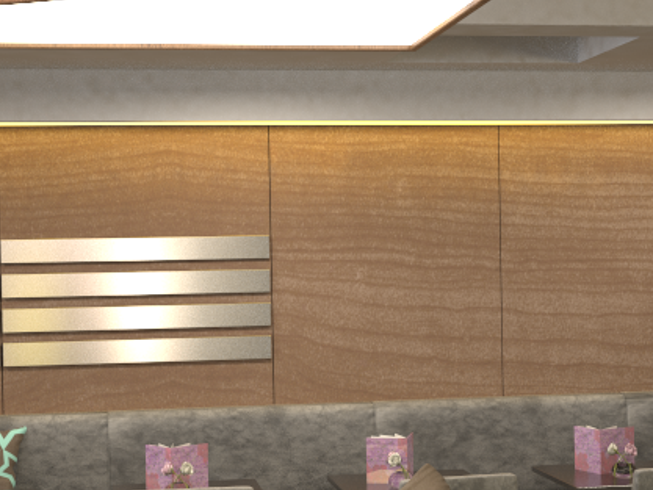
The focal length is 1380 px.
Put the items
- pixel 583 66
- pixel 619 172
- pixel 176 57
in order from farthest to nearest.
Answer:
1. pixel 619 172
2. pixel 583 66
3. pixel 176 57

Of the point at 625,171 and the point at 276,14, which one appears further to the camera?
the point at 625,171

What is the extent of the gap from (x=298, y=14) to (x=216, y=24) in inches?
7.3

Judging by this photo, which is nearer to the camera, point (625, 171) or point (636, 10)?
point (636, 10)

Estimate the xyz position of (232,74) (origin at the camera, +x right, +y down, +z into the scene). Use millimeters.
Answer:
(-366, -666, 5427)

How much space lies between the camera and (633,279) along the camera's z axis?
5875mm

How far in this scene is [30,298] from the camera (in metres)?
5.48

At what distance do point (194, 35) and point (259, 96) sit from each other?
101 inches

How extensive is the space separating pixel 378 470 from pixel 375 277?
3.69ft

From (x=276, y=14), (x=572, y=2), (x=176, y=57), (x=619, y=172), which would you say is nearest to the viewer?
(x=276, y=14)

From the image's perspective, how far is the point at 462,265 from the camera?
5.76 m

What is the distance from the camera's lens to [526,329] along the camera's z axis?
5.80 metres

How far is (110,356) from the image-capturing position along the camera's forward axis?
5.51 metres

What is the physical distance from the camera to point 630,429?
195 inches

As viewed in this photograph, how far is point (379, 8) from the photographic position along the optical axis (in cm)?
261

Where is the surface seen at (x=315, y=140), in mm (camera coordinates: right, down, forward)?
(-44, -428, 5664)

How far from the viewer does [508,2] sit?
446cm

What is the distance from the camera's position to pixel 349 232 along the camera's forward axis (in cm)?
568

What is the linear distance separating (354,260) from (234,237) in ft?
1.66

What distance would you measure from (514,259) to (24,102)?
2.09 metres

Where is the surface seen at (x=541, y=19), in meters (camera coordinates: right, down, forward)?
(0.69, -0.73, 4.48)

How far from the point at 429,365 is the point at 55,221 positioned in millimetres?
1631

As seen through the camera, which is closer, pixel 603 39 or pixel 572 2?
pixel 572 2
